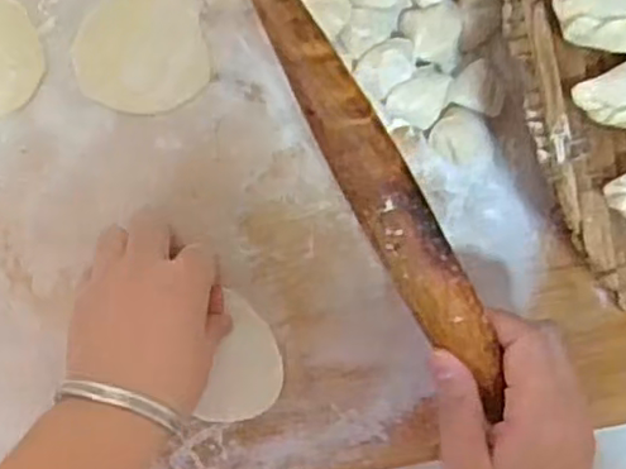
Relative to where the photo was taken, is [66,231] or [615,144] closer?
[615,144]

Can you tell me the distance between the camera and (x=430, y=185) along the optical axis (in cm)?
44.7

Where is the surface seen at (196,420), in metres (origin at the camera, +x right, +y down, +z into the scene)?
(-0.066, 0.104, 0.417)

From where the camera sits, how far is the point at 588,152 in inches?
13.87

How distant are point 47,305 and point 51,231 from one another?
0.041 m

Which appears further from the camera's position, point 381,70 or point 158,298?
point 381,70

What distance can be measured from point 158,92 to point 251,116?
5.2cm

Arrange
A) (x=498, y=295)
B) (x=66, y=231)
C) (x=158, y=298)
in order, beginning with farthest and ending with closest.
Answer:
(x=498, y=295) → (x=66, y=231) → (x=158, y=298)

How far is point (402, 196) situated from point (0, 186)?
0.709ft

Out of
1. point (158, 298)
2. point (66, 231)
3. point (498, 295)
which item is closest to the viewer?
point (158, 298)

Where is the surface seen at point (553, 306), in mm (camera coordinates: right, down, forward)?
(130, 42, 457)

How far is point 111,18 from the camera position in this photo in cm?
41.5

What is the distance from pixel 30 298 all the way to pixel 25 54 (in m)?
0.134

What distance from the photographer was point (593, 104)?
0.341 m

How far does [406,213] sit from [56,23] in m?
0.219

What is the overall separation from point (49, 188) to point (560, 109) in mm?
253

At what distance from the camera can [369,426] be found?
17.11 inches

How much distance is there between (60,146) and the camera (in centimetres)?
40.7

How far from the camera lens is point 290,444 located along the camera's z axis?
425 millimetres

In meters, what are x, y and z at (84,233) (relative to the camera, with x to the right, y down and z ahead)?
(-0.128, -0.001, 0.409)

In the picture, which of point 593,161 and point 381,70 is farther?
point 381,70

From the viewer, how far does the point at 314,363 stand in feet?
1.412

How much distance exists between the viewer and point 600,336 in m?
0.459
